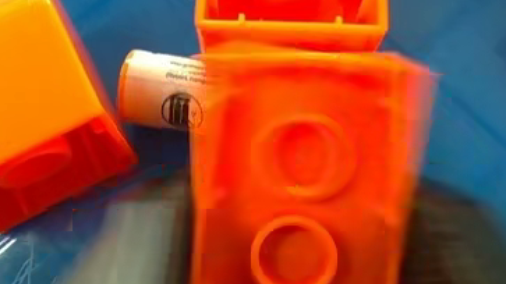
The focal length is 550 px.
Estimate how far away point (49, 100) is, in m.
0.09
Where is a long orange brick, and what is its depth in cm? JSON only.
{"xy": [299, 252], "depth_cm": 7.8}
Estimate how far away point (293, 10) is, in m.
0.10
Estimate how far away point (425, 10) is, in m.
0.12
